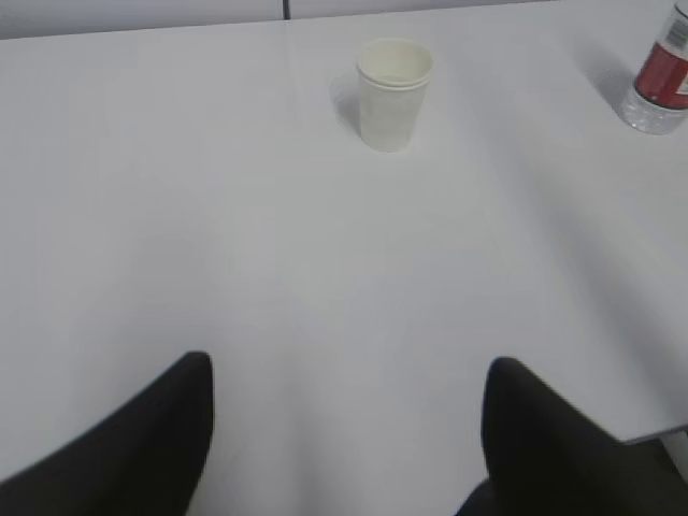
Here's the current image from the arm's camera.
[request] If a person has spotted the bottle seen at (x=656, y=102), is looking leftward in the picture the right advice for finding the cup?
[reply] yes
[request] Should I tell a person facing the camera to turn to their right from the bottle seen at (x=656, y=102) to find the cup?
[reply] yes
